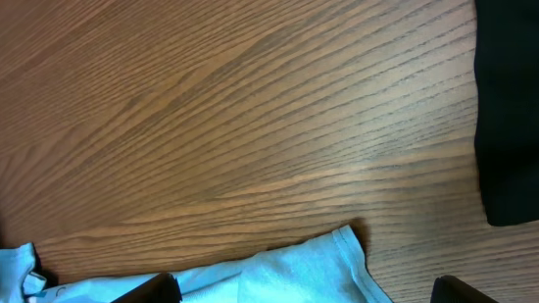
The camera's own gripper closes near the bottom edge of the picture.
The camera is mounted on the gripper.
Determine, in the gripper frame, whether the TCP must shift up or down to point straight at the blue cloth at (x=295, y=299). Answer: Down.
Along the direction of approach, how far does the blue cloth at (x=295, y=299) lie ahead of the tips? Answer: 11.8 centimetres.
